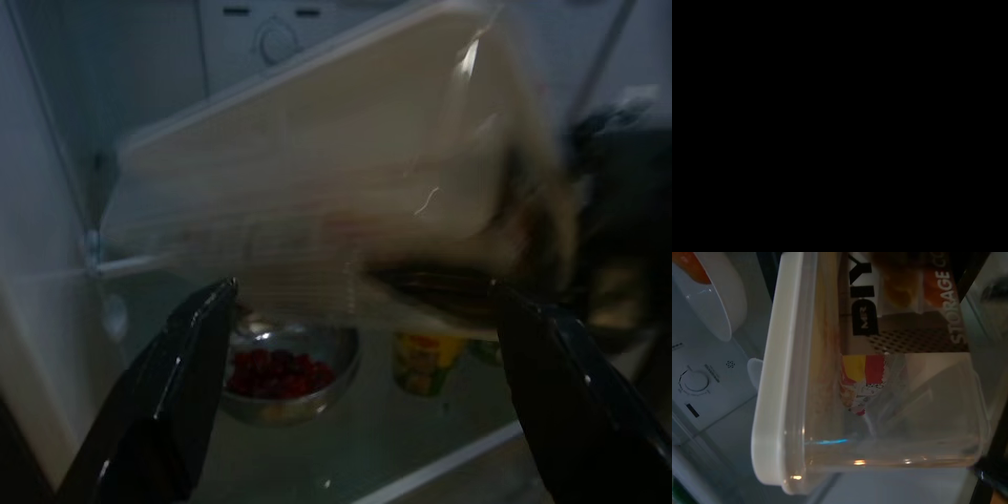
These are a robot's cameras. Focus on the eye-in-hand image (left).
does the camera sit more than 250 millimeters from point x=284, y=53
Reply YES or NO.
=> YES
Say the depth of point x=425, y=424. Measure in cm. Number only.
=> 41.7
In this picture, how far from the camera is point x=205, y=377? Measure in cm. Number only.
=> 8.2
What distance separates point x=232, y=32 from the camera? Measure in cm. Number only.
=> 47.2
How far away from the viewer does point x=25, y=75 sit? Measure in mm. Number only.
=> 212
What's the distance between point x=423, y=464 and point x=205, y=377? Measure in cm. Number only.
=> 36.8
